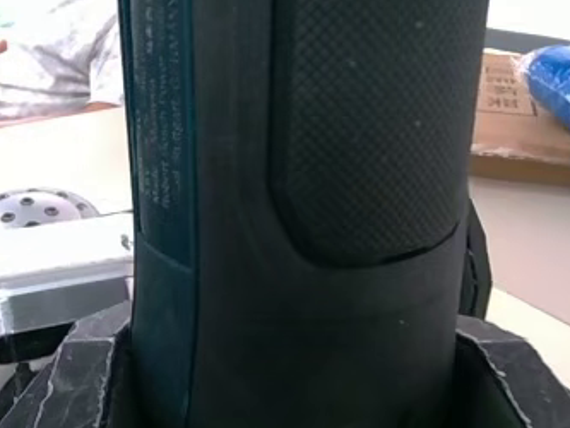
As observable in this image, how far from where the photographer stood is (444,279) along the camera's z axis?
0.069 m

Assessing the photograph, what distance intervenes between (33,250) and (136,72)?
117mm

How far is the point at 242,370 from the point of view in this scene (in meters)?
0.066

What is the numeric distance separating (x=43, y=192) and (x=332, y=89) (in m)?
0.241

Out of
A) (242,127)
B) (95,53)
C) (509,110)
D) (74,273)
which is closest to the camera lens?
(242,127)

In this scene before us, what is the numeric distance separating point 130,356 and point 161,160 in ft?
0.085

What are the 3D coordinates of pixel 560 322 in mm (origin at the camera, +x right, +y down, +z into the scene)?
(150, 60, 376)

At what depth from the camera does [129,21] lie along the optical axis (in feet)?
0.212

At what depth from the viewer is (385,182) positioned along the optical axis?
0.062 metres

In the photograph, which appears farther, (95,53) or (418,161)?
(95,53)

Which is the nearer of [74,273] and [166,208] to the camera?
[166,208]

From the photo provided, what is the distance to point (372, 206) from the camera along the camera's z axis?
0.062m

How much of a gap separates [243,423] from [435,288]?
0.078 ft

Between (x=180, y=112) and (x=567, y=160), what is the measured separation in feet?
1.730

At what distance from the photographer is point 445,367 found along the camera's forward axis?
7.5 cm

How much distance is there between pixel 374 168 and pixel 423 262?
0.038 feet

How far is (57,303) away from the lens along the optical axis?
0.523 feet

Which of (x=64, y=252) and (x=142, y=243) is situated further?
(x=64, y=252)

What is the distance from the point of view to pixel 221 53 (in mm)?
58

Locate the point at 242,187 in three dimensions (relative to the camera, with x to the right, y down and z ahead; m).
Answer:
(-0.004, -0.002, 0.061)

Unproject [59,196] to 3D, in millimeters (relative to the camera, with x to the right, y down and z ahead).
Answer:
(-95, -8, 277)

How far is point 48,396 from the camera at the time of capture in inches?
2.59

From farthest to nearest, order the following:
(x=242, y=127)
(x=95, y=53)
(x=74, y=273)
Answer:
(x=95, y=53), (x=74, y=273), (x=242, y=127)
